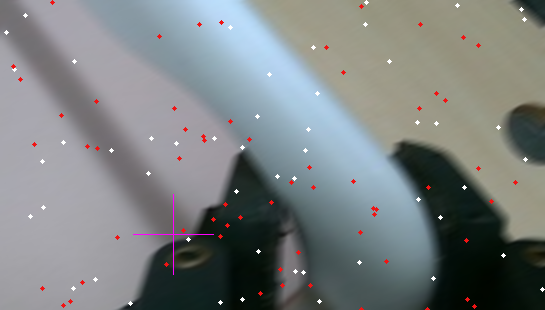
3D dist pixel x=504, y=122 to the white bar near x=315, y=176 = 0.32 m
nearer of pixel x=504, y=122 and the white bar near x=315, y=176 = The white bar near x=315, y=176
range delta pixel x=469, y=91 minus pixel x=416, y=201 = 0.28 m
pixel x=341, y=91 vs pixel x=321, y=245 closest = Pixel x=321, y=245
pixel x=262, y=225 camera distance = 0.08 m
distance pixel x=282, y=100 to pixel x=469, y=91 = 0.32 m
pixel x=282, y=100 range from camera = 0.08 m
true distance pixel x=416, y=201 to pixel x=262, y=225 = 0.03 m
